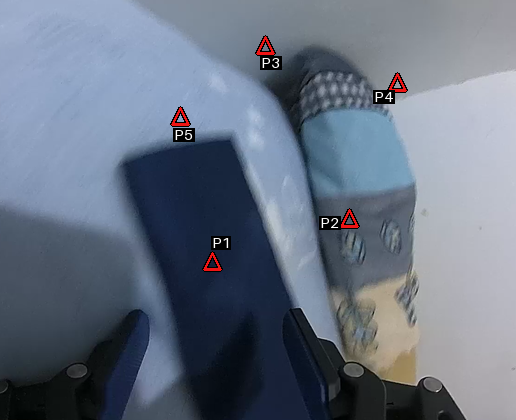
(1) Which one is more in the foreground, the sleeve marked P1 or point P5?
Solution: the sleeve marked P1
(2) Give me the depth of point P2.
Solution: 364 mm
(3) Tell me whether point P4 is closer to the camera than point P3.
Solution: no
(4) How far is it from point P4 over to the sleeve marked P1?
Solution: 734 mm
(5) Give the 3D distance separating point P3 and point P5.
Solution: 260 mm
